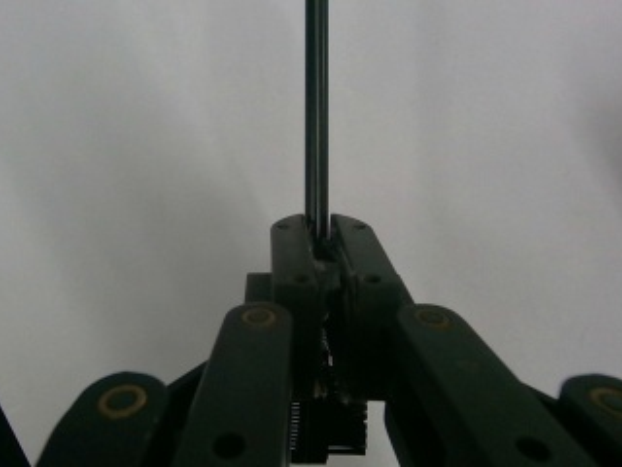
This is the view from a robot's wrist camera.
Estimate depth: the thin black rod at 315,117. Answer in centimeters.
11 cm
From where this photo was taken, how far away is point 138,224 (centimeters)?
18 cm
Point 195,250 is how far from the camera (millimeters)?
177 mm
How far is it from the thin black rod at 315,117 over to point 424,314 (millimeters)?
56 mm
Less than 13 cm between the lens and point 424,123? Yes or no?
No
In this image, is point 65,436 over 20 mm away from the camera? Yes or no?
Yes
